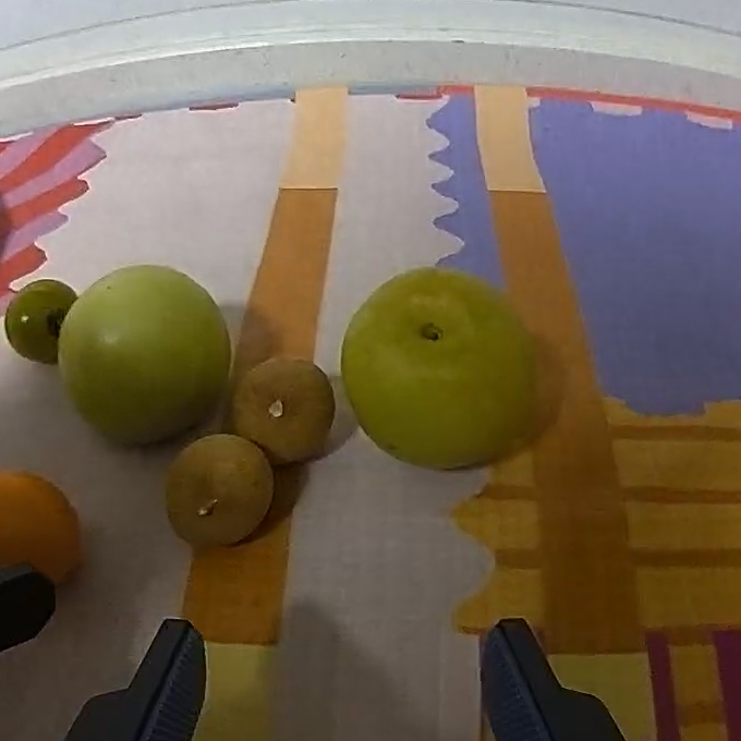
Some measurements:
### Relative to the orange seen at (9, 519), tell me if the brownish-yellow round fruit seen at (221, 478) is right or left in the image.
right

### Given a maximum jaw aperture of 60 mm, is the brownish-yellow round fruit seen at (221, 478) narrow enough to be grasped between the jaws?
yes

